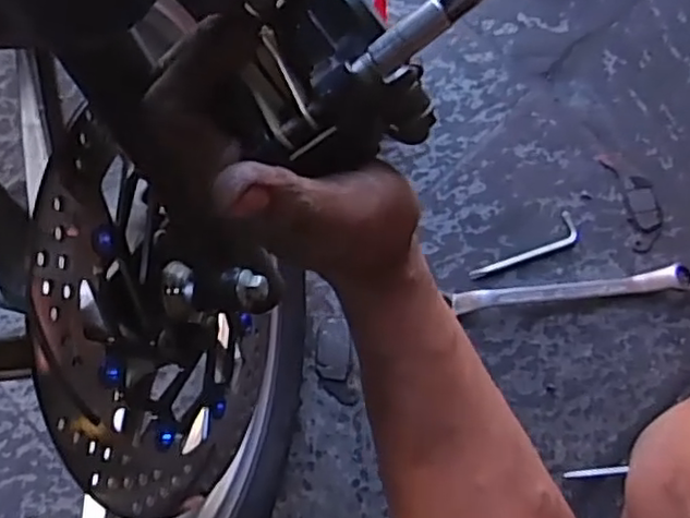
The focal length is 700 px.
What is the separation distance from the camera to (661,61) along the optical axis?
2.488ft

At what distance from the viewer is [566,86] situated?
0.75 meters

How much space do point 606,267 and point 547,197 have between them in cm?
8.8

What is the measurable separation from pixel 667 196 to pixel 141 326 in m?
0.56

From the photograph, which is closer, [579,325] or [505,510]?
[505,510]

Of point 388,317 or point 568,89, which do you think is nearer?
point 388,317

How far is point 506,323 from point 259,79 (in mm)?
468

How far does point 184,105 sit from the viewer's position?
0.835 ft

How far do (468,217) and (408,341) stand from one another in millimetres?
405

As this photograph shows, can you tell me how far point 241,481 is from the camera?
49.9 centimetres

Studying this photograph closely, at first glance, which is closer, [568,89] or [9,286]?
[9,286]

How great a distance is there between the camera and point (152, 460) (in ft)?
1.25

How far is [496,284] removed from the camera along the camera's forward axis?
0.68 m

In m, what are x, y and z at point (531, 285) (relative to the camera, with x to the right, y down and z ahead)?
(0.179, 0.025, 0.682)

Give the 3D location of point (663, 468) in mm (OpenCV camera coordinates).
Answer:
(121, 79, 272)

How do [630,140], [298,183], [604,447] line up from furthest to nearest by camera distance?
1. [630,140]
2. [604,447]
3. [298,183]

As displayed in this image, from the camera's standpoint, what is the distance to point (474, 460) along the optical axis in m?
0.33

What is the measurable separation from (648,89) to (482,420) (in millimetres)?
549

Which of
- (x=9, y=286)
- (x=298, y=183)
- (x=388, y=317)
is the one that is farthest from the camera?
(x=9, y=286)

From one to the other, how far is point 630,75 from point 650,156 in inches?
3.66

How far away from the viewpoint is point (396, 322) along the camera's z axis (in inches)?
12.38

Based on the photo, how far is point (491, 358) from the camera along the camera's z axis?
0.67m

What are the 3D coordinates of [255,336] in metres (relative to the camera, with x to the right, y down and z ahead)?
(-0.064, 0.055, 0.499)
